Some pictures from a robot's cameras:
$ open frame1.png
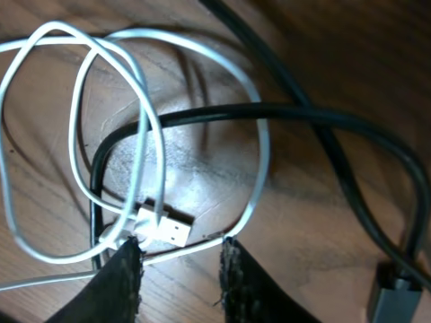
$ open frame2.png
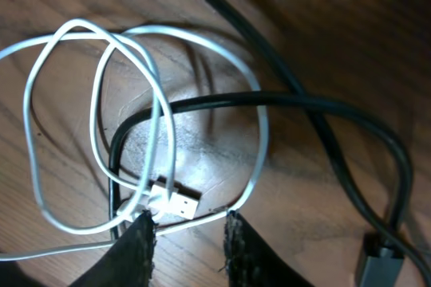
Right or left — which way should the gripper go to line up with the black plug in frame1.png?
Right.

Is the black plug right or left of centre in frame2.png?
Right.

